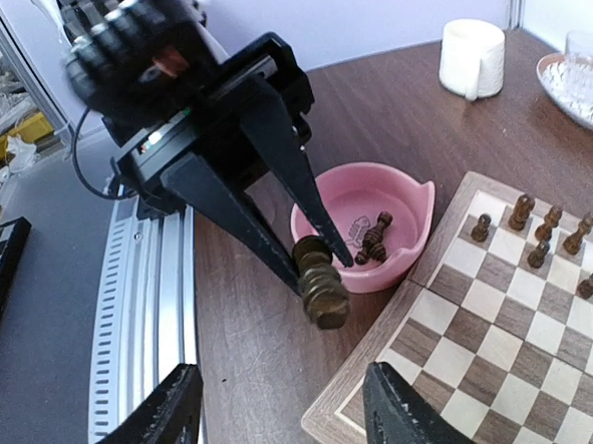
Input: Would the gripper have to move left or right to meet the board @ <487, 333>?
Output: Right.
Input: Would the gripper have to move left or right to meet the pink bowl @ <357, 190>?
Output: Right.
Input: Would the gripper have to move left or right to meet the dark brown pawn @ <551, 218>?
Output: Right.
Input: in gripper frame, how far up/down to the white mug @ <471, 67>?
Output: Move the gripper 9.7 centimeters up.
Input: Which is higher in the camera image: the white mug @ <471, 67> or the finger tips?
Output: The white mug @ <471, 67> is higher in the camera image.
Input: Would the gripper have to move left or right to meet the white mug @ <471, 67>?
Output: Right.
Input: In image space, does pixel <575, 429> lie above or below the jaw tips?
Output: In the shot, pixel <575, 429> is below the jaw tips.
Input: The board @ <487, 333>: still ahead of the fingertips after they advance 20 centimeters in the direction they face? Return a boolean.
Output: False
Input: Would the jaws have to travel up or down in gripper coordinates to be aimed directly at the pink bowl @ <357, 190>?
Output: The gripper should go down.
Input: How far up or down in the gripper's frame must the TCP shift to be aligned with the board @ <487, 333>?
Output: You'd move 8.9 centimeters down.
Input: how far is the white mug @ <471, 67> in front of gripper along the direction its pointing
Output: Close to 33.8 centimeters.
